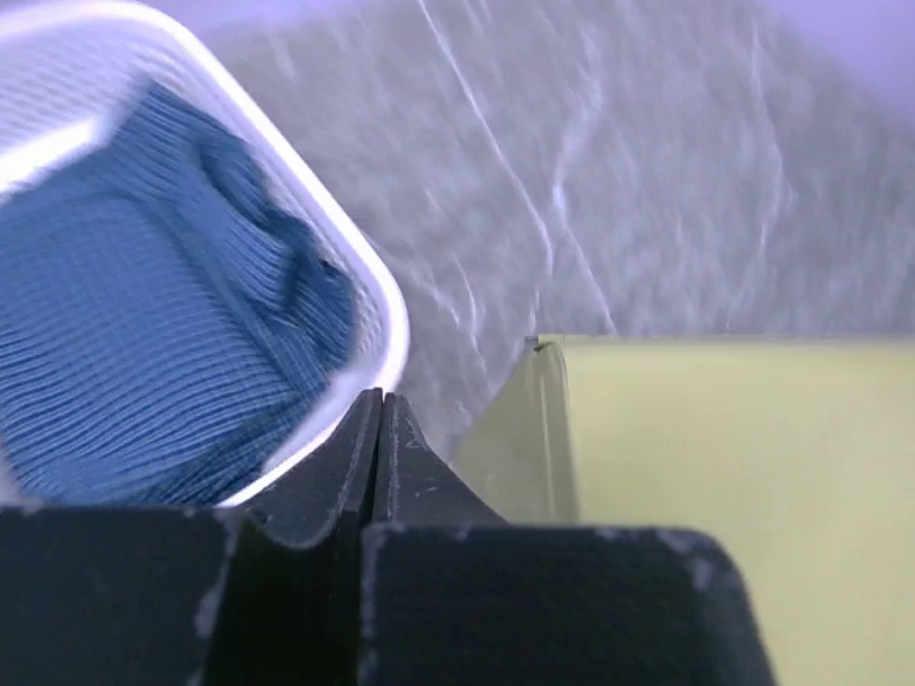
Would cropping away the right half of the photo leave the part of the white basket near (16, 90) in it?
yes

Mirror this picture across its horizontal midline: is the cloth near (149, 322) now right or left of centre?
left

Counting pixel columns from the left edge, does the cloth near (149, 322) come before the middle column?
yes

